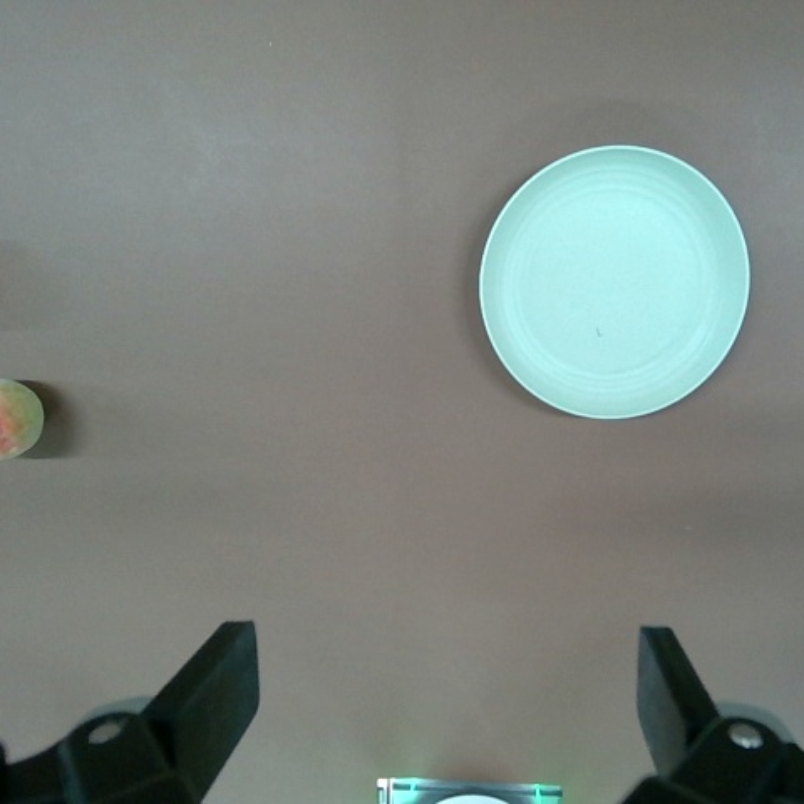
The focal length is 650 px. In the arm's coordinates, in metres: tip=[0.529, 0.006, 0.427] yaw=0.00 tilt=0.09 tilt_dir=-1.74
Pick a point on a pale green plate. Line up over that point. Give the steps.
Pale green plate: pixel (617, 260)
Spot straight below the gripper: (486, 376)
Gap right in the picture ≈ 0.112 m
Gap up in the picture ≈ 0.099 m
Picture right, in the arm's axes = (cos(yaw), sin(yaw)) = (cos(0.00), sin(0.00)) = (1.000, 0.000)
Picture up, in the arm's axes = (-sin(yaw), cos(yaw)) = (0.000, 1.000)
Move = gap right × picture right + gap up × picture up = 0.112 × (1.000, 0.000) + 0.099 × (0.000, 1.000) = (0.112, 0.099) m
New position = tip + move = (0.529, 0.006) + (0.112, 0.099) = (0.641, 0.105) m
Length of the move = √(0.112² + 0.099²) = 0.149 m
Lined up already (within 0.02 m)? 0.149 ≥ 0.02, so no
